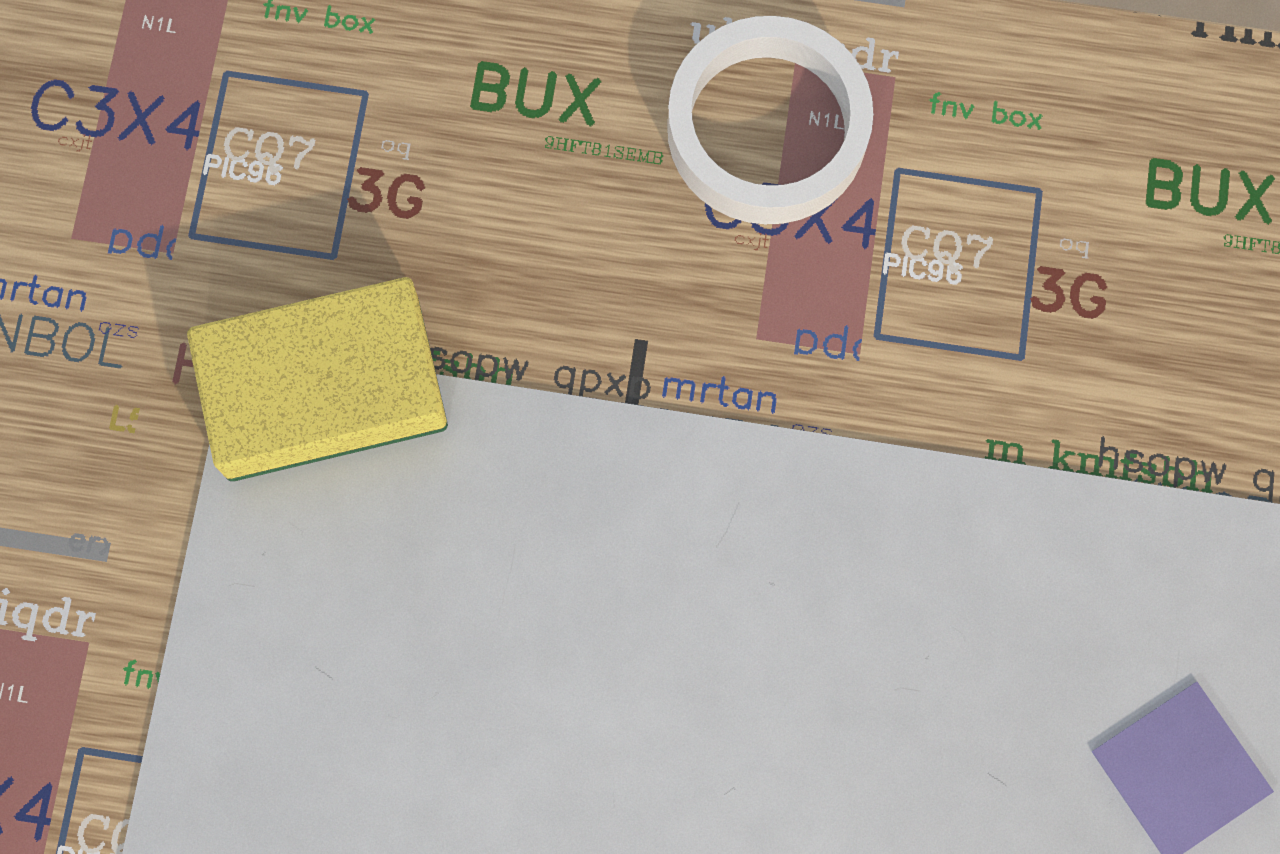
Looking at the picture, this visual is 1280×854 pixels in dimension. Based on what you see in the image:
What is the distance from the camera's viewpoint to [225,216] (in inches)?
36.92

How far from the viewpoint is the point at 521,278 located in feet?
3.06

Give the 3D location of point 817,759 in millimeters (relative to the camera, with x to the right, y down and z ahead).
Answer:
(80, 150, 878)

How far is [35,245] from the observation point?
3.062ft

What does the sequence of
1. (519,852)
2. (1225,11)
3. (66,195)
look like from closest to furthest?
(519,852)
(66,195)
(1225,11)

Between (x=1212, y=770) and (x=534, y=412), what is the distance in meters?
0.35

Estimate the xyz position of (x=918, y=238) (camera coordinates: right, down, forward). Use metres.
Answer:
(0.134, -0.091, 0.939)

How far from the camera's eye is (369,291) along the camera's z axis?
0.89 metres

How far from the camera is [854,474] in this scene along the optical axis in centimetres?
90.9

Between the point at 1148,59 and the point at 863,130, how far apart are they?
0.15 metres

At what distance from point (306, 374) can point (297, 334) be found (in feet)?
0.06

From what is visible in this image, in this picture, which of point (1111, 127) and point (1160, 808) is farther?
point (1111, 127)

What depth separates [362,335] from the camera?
35.02 inches

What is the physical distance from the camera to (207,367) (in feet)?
2.90

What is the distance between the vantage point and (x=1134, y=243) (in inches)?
37.00

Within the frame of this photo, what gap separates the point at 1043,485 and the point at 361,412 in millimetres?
318

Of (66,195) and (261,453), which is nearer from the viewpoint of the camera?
(261,453)

